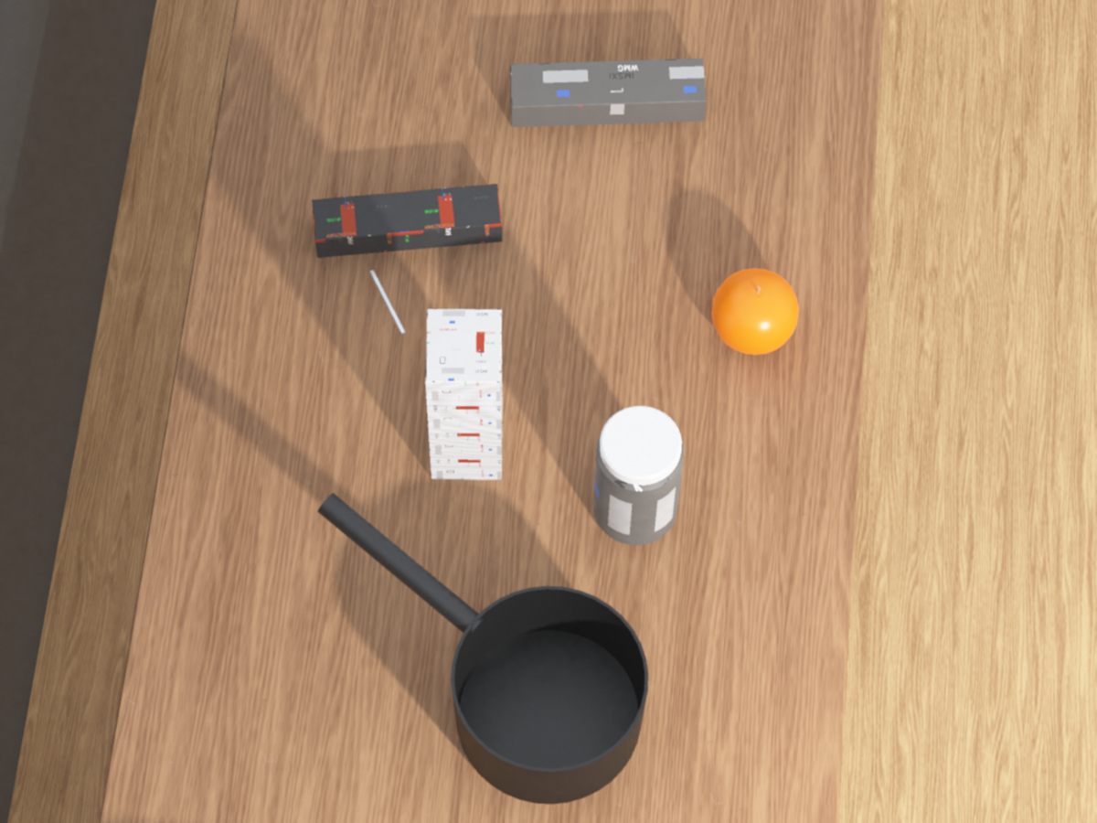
Is the jar at [637, 475] out past 500 centimetres from the camera? Answer yes or no.
=> no
Estimate the distance from the camera to the box at [607, 92]. A rough figure will do. Spell it out.
=> two hundred ninety-one centimetres
How far is the point at [1004, 261] located from the box at [607, 92]? A rough figure will do. Spell it out.
=> ninety-one centimetres
